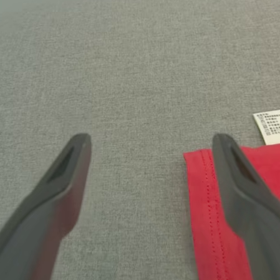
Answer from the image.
Operator: Tell me how far into the scene point x=14, y=154 sits, measured from the camera. I need it in cm.
Robot: 25.4
Operator: Tell me how far into the scene point x=141, y=218 sits, measured from the camera. I need it in cm.
Robot: 21.1
Operator: Tell me how far into the scene point x=52, y=99 sits, measured from the camera. I need it in cm.
Robot: 27.6
Operator: Tell me how far into the scene point x=253, y=30 sits, measured from the camera. I need it in cm.
Robot: 28.7
Operator: Tell me how far into the scene point x=86, y=122 sits, measured from the camera. I need it in cm.
Robot: 25.6
Operator: Tell me how far into the scene point x=249, y=76 sits, measured from the camera. I need it in cm.
Robot: 25.7
Operator: From where this photo was taken, how far away is point x=178, y=120? I need it in cm.
Robot: 24.4
Operator: Could you work out the distance between point x=253, y=30 and point x=52, y=99? I need it in cm.
Robot: 20.1
